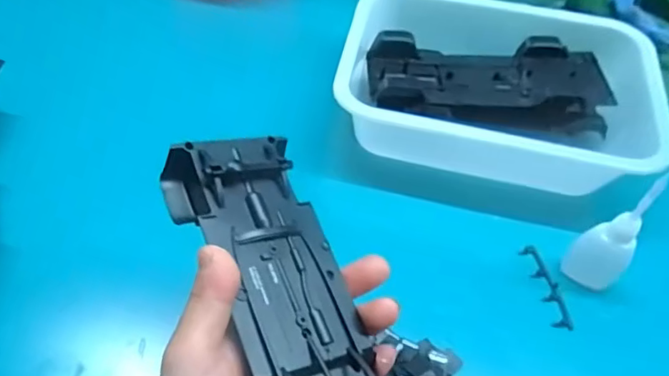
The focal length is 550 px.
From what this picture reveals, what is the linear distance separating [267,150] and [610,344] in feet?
0.871

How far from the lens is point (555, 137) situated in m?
0.508

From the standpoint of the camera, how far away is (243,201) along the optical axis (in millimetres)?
286

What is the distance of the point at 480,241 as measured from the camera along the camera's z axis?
17.37 inches

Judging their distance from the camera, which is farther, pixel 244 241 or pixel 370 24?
pixel 370 24

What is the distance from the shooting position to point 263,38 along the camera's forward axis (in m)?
0.661

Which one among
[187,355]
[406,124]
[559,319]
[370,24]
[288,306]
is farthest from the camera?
[370,24]

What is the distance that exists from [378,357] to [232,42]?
47.6 centimetres

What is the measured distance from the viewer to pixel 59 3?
0.596 m

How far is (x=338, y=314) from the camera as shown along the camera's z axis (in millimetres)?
277

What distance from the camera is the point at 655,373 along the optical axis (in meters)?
0.381

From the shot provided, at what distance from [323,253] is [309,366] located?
2.46 inches

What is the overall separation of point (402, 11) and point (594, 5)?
0.751ft

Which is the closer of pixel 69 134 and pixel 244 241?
pixel 244 241

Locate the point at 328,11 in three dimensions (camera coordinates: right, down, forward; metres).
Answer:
(-0.010, -0.202, 0.660)

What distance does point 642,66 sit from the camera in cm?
49.6

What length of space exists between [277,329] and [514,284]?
0.225 m

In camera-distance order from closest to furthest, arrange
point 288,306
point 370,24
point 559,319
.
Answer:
point 288,306
point 559,319
point 370,24

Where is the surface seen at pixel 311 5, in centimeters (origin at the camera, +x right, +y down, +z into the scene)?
(-3.0, -21.2, 66.7)

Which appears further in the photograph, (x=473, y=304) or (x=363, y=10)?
(x=363, y=10)

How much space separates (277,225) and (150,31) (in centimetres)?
44.2

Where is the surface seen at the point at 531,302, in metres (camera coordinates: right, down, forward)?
(0.137, 0.082, 0.410)

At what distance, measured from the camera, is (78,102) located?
54.4cm
